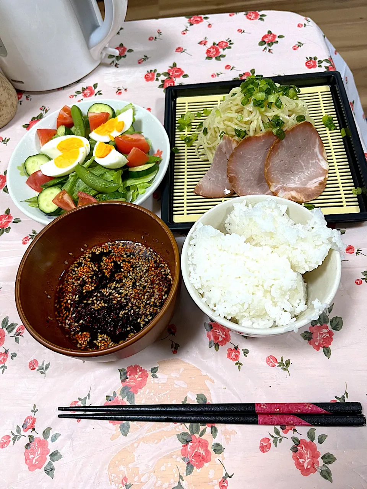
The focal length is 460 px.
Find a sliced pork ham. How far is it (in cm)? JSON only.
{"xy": [298, 164], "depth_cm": 41.1}
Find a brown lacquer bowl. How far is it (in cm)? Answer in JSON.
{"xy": [72, 241], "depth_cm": 38.1}
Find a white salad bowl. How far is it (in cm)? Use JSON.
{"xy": [50, 122], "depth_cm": 47.0}
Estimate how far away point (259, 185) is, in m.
0.413
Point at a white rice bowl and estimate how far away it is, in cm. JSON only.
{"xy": [259, 263], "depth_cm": 31.9}
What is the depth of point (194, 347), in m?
0.356
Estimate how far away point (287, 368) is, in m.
0.339
